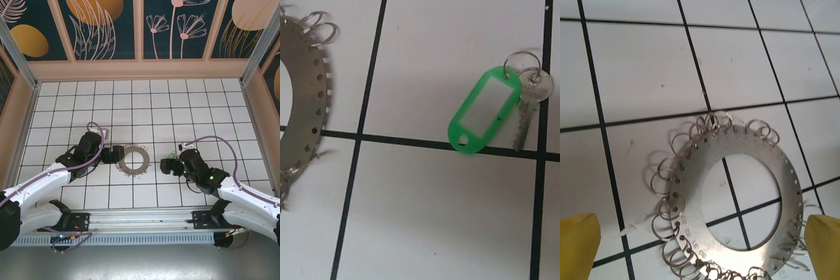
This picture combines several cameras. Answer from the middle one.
Give me the in-plane correction for aiming the gripper at the keys at <528, 102>. 5.7 cm to the right, then 0.1 cm up
Approach-axis distance from fingertips to the green tag at <484, 107>, please. around 8.0 cm
Does the TCP fall short of the keys at <528, 102> after 11 cm along its heading? Yes or no? no
Which direction, left or right, aligns the end effector with the green tag at <484, 107>? right
